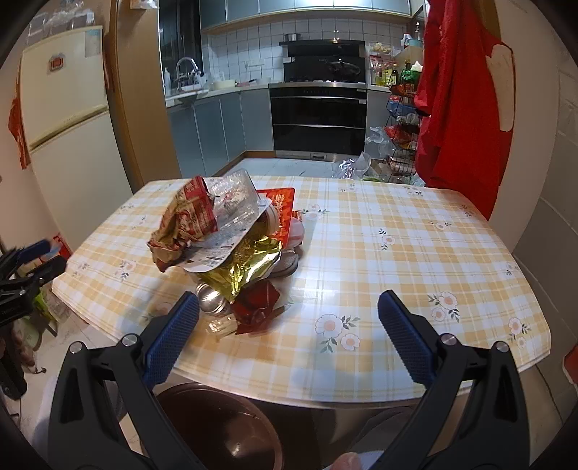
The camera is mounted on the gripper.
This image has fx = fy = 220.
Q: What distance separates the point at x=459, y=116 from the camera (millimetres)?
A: 440 millimetres.
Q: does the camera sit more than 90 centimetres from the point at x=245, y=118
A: Yep.
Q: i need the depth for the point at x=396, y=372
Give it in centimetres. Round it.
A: 22 centimetres.
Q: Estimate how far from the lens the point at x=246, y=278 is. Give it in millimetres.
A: 260 millimetres.
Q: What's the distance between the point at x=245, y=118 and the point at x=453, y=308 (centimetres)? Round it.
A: 228 centimetres.
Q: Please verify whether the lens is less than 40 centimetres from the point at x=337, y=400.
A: Yep.
